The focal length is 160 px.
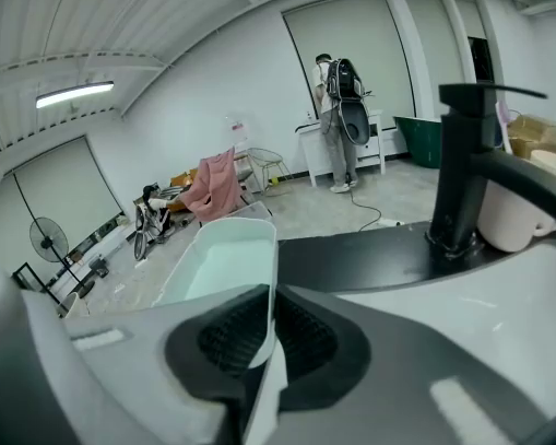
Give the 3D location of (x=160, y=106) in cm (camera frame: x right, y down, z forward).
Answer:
(-231.8, -221.0, 231.1)

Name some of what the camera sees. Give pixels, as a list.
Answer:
- tray (209, 257)

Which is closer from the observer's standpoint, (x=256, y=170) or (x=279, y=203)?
(x=279, y=203)

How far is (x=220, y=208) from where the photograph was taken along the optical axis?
1698 mm

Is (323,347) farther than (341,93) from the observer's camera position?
No

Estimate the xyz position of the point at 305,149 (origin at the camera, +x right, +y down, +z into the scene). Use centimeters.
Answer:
(34.7, -91.2, 191.7)

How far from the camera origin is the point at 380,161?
177.8cm

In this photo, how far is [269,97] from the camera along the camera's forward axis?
200.3 centimetres

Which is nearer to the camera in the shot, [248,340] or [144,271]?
[248,340]

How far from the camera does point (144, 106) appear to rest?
2339 millimetres

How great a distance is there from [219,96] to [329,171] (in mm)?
2098

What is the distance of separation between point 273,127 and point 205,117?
1220mm

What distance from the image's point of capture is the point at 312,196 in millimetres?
1979

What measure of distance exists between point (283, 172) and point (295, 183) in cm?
31.4

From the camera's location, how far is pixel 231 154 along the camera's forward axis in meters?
1.787

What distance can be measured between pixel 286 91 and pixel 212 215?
1.995m

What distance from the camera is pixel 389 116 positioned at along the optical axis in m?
1.896

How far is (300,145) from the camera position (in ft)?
7.603
